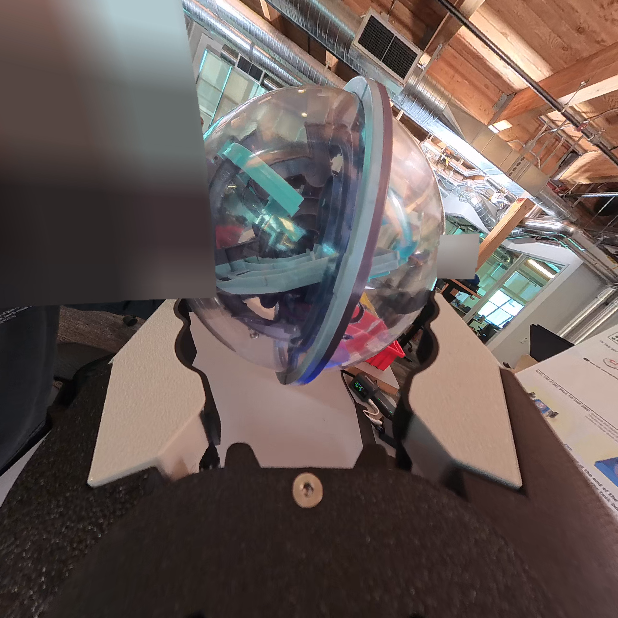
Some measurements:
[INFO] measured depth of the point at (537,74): 2.9 m
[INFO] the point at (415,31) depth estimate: 3.2 m
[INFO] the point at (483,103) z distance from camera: 3.4 m
